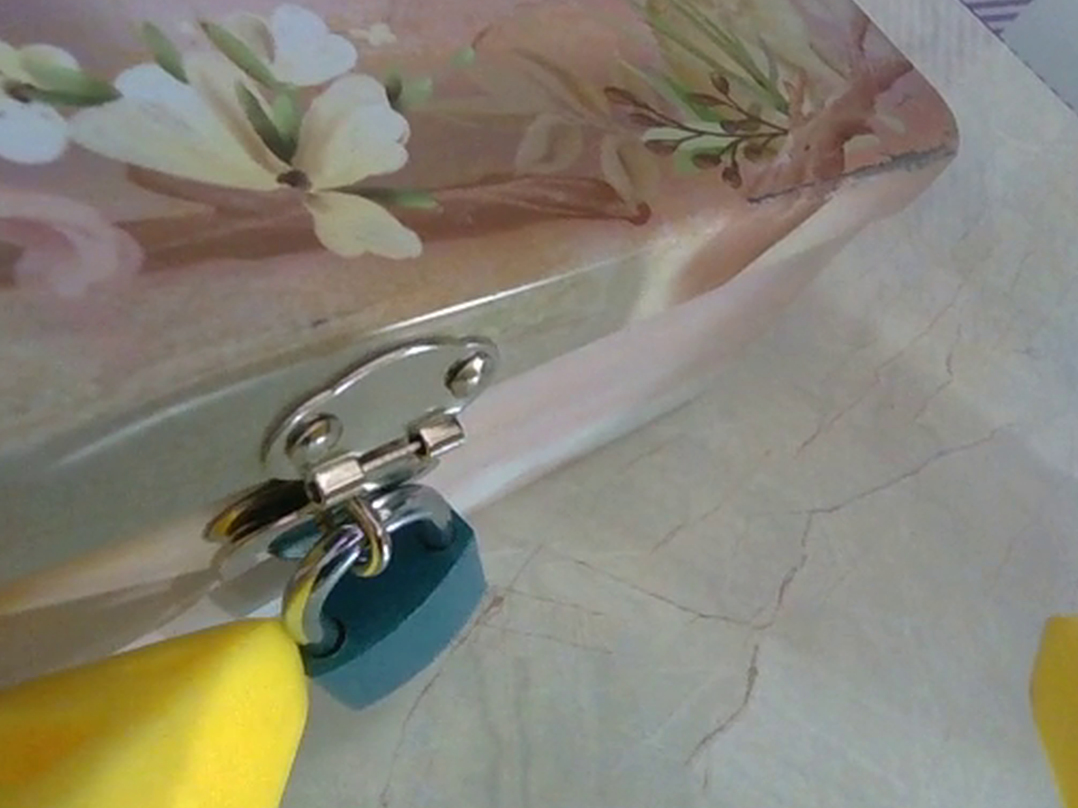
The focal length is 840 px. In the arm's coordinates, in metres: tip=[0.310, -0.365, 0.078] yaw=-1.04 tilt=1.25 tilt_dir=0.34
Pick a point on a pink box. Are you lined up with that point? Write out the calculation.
Pink box: at (438, 148)
Going straight down, the gripper lands at: (483, 792)
Error right in the image ≈ -0.041 m
Error up in the image ≈ 0.035 m
Image right, in the arm's axes = (cos(yaw), sin(yaw)) = (cos(-1.04), sin(-1.04)) = (0.506, -0.862)
Image up, in the arm's axes = (-sin(yaw), cos(yaw)) = (0.862, 0.506)
Move = error right × image right + error up × image up = -0.041 × (0.506, -0.862) + 0.035 × (0.862, 0.506) = (0.009, 0.053) m
Target = tip + move = (0.310, -0.365) + (0.009, 0.053) = (0.319, -0.312) m
Distance to move = √(0.009² + 0.053²) = 0.054 m
Lined up (within 0.02 m)? 0.054 ≥ 0.02, so no
